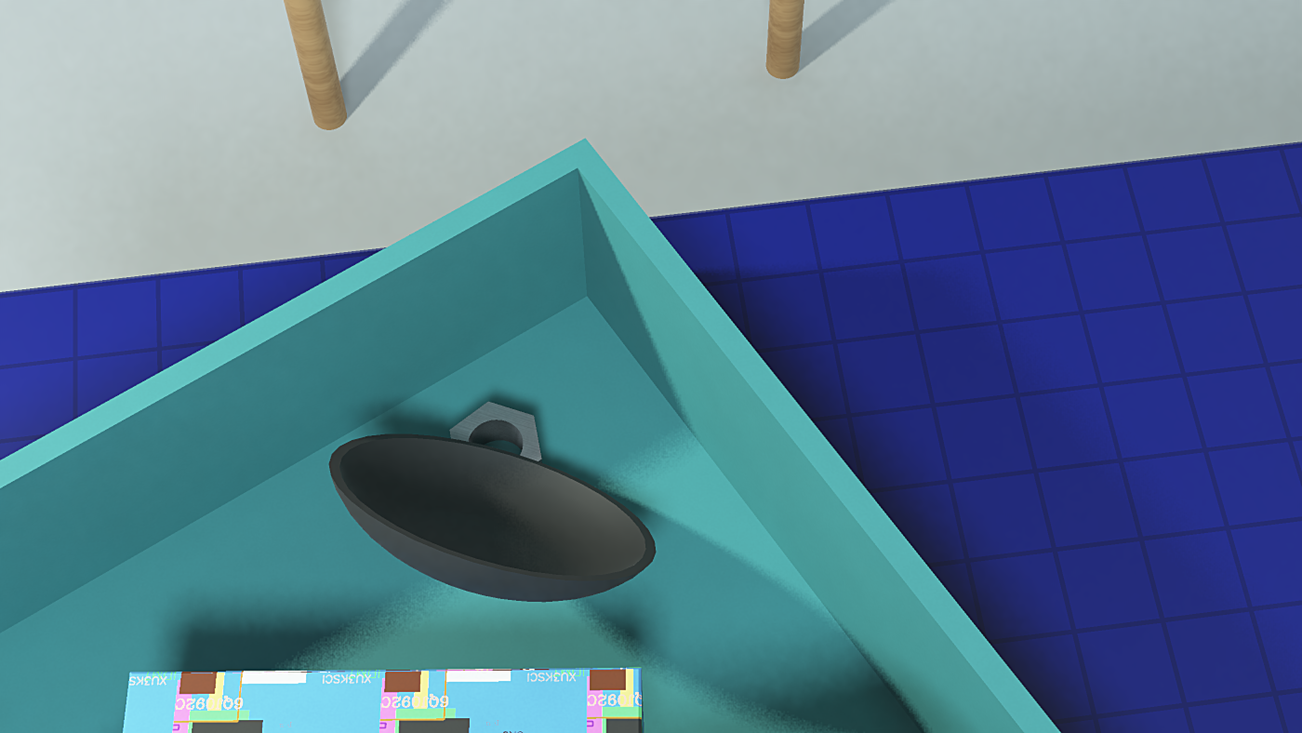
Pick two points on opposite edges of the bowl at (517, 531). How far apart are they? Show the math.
True span ≈ 8.9 cm
Endpoints: (330, 468), (639, 572)
Apparent span = √((639 - 330)² + (572 - 468)²) = 326 px
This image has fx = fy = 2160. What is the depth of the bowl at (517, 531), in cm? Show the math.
Depth = focal length × true span / apparent span = 2160 × 8.9 / 326 = 59.0 cm
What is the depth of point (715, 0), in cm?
184.9
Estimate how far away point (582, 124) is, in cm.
178.7
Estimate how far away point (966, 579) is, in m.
0.64
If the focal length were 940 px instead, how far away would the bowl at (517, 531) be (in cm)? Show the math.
Depth = focal length × true span / apparent span = 940 × 8.9 / 326 = 25.7 cm
